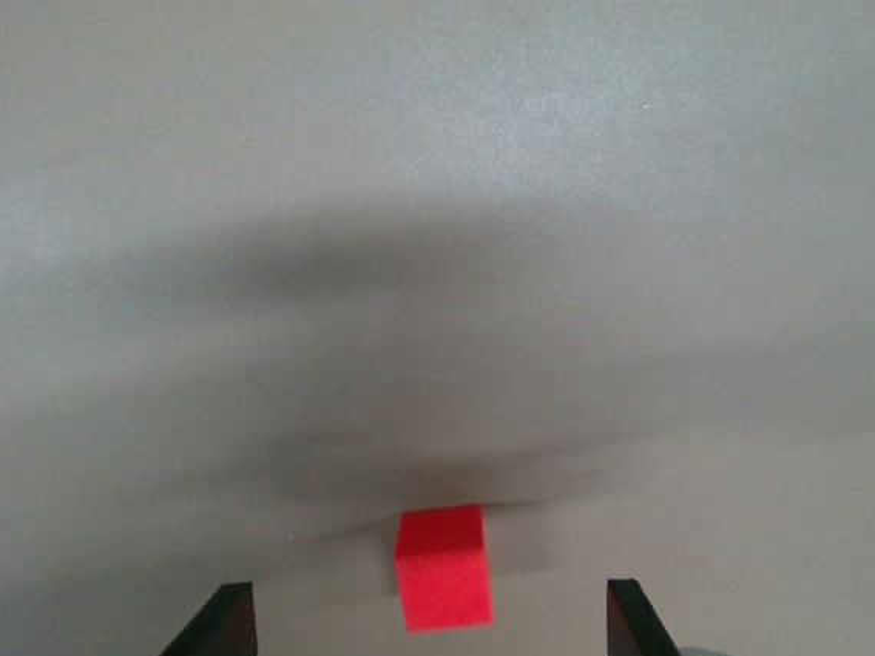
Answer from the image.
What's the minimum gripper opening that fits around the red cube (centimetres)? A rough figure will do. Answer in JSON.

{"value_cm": 4}

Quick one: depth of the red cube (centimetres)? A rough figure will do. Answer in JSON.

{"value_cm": 23}

